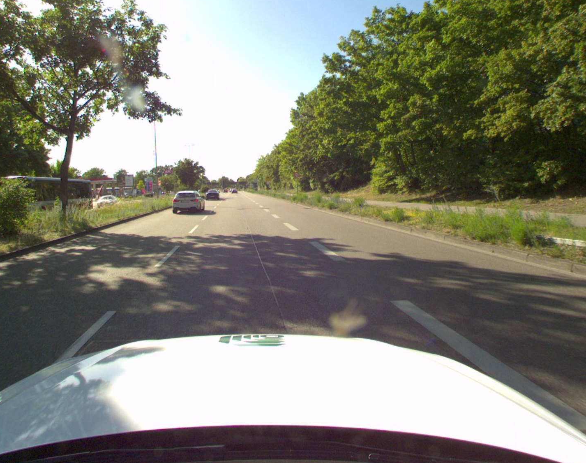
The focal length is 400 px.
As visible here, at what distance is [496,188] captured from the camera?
16059mm

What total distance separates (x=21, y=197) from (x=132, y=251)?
5480 millimetres

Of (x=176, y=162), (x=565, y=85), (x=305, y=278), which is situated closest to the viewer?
(x=305, y=278)

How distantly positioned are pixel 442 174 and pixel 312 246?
13.3m

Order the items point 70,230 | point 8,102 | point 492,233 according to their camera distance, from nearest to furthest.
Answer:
point 492,233
point 70,230
point 8,102

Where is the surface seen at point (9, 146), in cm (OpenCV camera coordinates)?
(-2879, -833, 3655)

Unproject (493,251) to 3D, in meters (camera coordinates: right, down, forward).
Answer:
(4.27, 0.37, 9.36)

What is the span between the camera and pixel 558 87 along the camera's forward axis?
10.8 m

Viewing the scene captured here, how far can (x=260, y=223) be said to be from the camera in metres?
16.9

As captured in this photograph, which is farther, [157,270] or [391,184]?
[391,184]

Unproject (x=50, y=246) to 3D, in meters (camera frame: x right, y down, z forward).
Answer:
(-6.93, 0.45, 10.75)

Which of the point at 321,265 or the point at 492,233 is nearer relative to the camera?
the point at 321,265

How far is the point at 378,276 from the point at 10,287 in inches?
236

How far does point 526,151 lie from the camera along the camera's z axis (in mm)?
16698

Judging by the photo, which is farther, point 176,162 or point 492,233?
point 176,162

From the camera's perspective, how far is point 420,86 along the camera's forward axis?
18.8 m

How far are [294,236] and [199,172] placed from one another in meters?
59.9

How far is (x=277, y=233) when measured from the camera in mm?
13251

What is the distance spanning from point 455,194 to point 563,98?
11147 mm

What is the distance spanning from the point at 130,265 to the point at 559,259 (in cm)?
798

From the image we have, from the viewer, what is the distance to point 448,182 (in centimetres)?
2102

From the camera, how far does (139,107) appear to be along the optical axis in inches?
732

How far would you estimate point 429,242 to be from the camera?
35.4 ft
